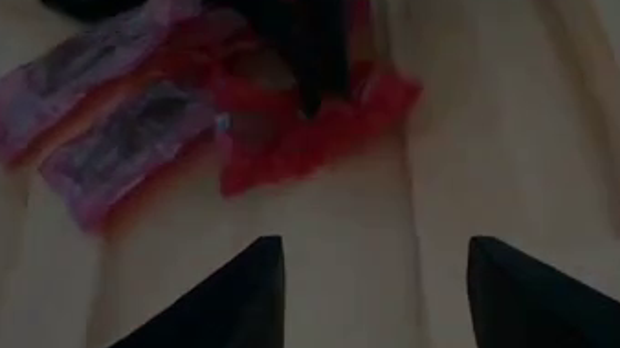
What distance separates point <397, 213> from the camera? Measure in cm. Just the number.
23.8
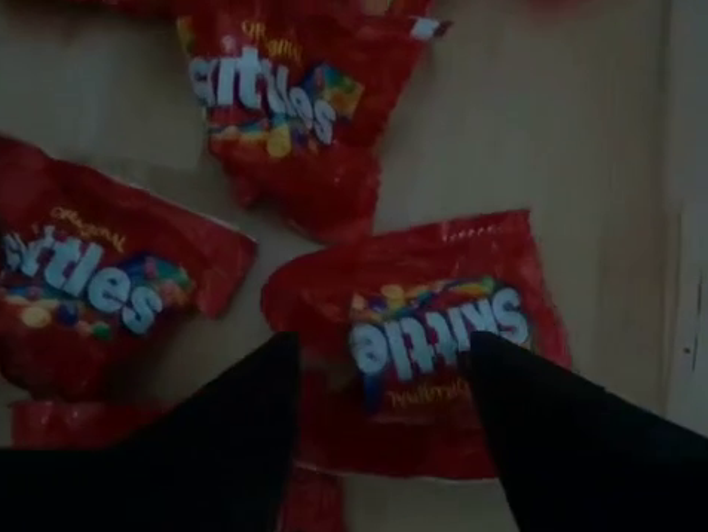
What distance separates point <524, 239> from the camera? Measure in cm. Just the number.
13.7
